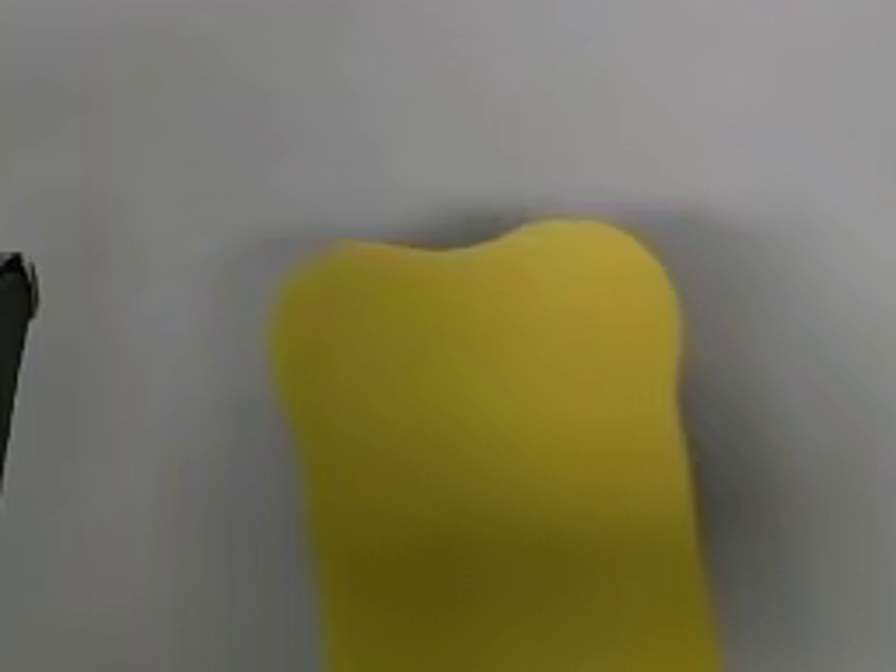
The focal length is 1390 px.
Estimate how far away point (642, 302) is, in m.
0.113
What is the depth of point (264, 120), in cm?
13.8
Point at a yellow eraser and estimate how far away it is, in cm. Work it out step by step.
Location: (533, 603)
Endpoints: (322, 641), (716, 613)
Apparent size = √((716 − 322)² + (641 − 613)²) = 395 px
Actual size ≈ 3.1 cm
Distance = focal length × actual size ÷ apparent size = 1390 × 3.1 ÷ 395 = 10.9 cm
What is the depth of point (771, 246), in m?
0.129
